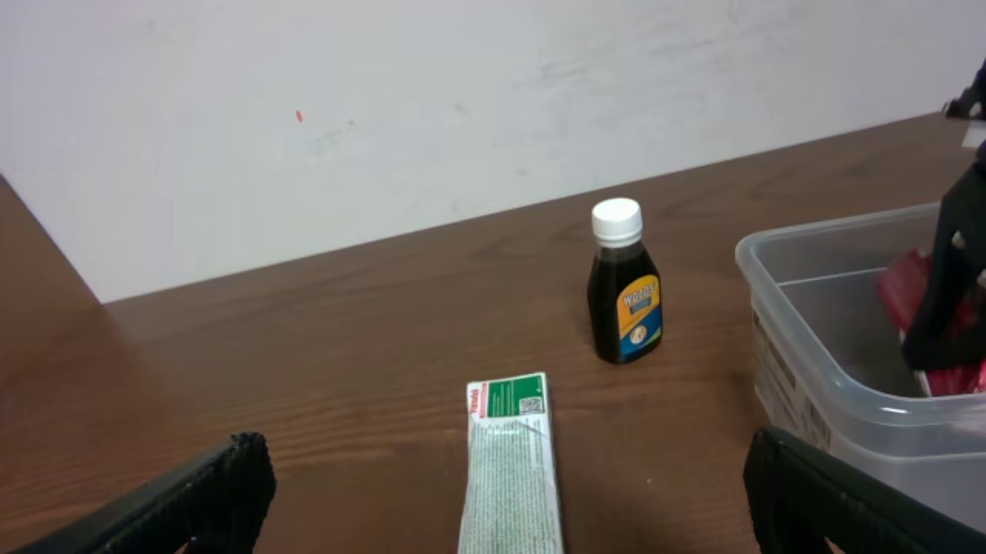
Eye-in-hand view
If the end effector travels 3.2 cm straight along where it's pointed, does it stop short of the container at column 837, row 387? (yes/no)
yes
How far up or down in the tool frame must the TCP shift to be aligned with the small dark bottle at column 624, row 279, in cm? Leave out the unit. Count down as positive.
6.7
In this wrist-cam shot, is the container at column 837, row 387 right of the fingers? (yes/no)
yes
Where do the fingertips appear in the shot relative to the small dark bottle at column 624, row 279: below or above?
below
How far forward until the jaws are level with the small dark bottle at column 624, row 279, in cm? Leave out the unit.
21.2
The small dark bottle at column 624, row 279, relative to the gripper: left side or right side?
right
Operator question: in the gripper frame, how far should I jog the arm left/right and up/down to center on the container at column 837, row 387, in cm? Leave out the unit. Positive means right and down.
12.2, 4.0
